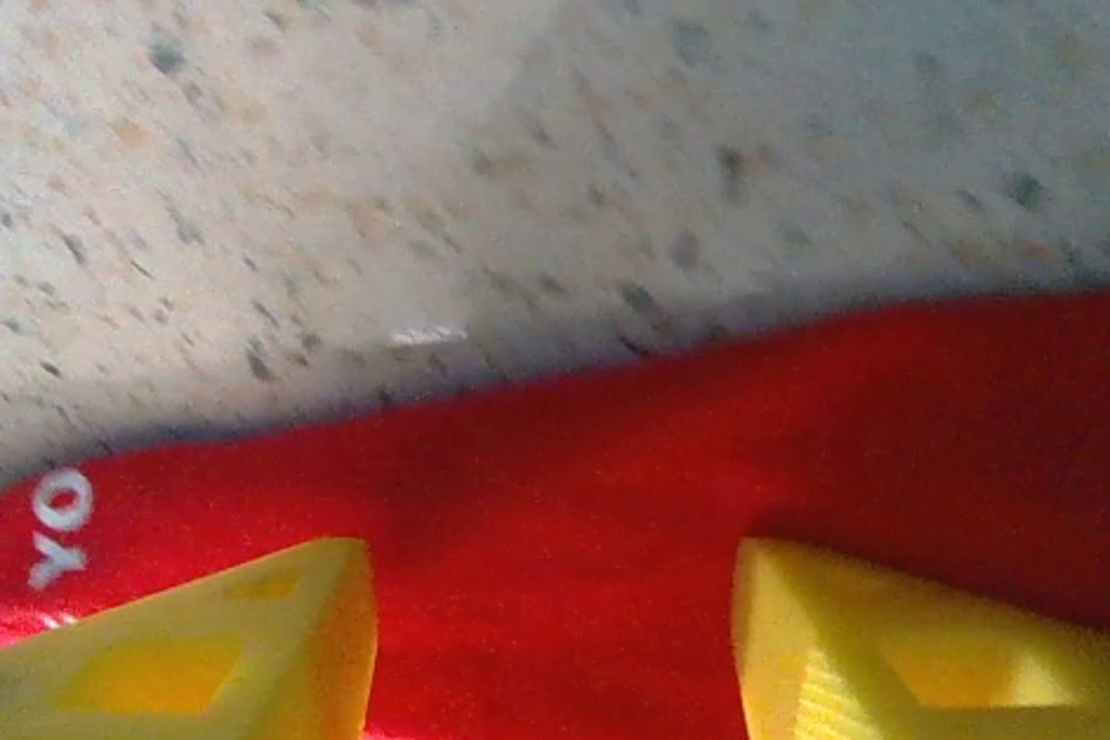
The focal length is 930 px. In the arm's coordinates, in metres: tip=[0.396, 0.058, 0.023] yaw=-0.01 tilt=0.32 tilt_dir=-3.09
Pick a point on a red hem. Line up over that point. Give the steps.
Red hem: at (724, 420)
Where the gripper would land: (555, 574)
Error right in the picture ~ 0.015 m
Error up in the picture ~ 0.020 m
Picture right, in the arm's axes = (cos(yaw), sin(yaw)) = (cos(-0.01), sin(-0.01)) = (1.000, -0.010)
Picture up, in the arm's axes = (-sin(yaw), cos(yaw)) = (0.010, 1.000)
Move = error right * picture right + error up * picture up = 0.015 * (1.000, -0.010) + 0.020 * (0.010, 1.000) = (0.015, 0.020) m
New position = tip + move = (0.396, 0.058) + (0.015, 0.020) = (0.411, 0.078) m
Length of the move = sqrt(0.015**2 + 0.020**2) = 0.025 m
Lined up before the move (within 0.02 m)? 0.025 >= 0.02, so no
